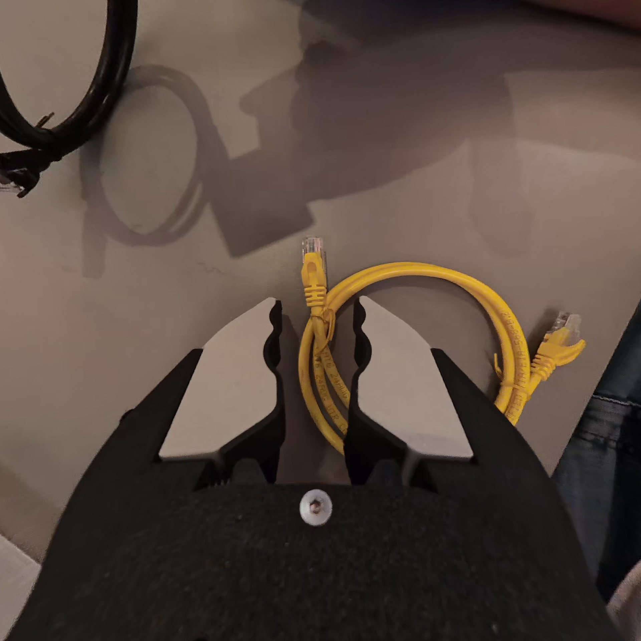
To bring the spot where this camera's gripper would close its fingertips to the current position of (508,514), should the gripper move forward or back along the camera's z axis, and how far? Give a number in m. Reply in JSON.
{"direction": "back", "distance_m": 0.092}

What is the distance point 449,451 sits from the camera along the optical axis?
0.203 ft

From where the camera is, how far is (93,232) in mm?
160

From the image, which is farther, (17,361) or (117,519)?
(17,361)

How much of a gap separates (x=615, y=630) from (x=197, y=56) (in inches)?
11.26

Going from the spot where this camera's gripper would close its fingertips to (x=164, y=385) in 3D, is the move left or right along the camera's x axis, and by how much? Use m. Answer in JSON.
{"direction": "left", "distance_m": 0.044}

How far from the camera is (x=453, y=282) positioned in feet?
0.515

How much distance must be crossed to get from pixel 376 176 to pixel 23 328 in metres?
0.224

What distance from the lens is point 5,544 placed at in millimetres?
136

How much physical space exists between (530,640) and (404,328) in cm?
7.7

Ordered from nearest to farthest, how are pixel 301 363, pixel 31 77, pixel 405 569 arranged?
pixel 405 569 → pixel 301 363 → pixel 31 77

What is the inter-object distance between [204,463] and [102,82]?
22.0 centimetres

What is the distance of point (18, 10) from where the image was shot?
7.09 inches

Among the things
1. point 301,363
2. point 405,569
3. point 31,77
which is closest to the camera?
point 405,569

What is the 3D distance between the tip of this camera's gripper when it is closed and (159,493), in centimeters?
10.4

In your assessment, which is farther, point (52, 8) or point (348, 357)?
point (52, 8)

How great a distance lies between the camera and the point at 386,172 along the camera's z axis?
0.166 m

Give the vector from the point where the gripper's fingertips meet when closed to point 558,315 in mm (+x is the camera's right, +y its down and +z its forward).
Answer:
(136, 7, 9)

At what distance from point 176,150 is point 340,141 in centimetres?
10.3

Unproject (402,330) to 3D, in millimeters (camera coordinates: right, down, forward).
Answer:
(31, 4, 101)

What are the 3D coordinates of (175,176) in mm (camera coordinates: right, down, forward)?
(-89, -88, 165)

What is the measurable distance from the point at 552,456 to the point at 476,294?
0.314 ft

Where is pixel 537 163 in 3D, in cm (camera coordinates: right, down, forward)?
(13.4, -9.7, 16.7)

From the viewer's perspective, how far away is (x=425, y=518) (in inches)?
1.87

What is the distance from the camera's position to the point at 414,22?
180 mm

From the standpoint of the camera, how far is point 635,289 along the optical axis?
0.513 feet
